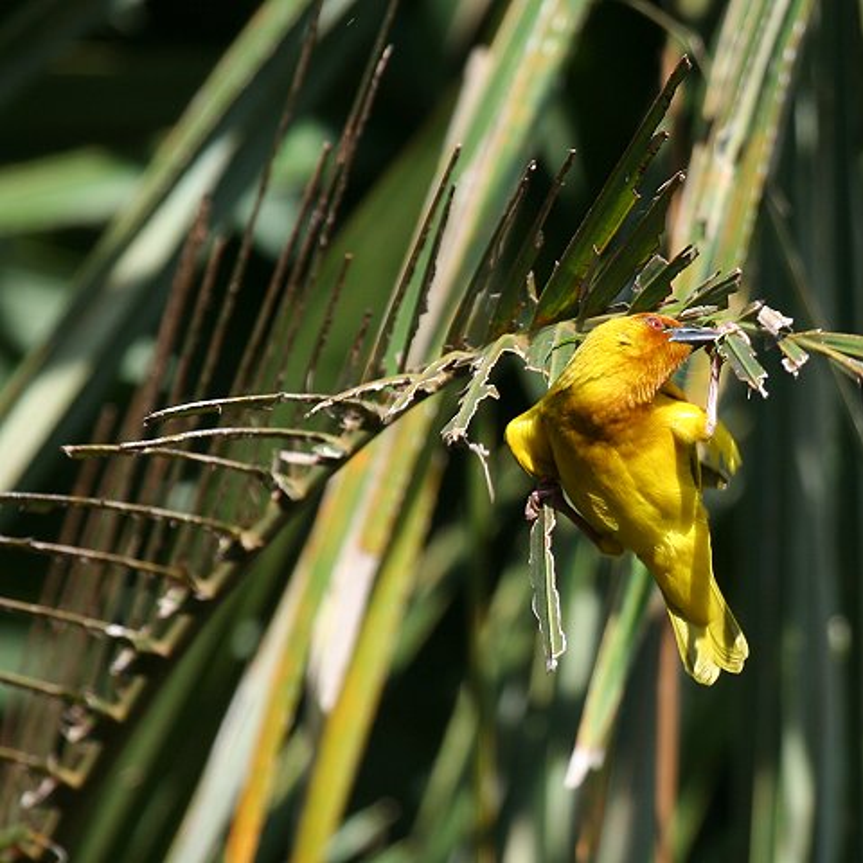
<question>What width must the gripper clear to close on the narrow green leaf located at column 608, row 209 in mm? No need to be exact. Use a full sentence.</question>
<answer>For the narrow green leaf located at column 608, row 209, the width is 12 mm.</answer>
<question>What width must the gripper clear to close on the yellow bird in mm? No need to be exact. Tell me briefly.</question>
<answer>For the yellow bird, the width is 66 mm.</answer>
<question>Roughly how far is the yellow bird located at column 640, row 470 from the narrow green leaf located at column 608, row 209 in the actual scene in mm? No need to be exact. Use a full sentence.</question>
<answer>The estimated distance from the narrow green leaf located at column 608, row 209 to the yellow bird located at column 640, row 470 is 93 mm.</answer>
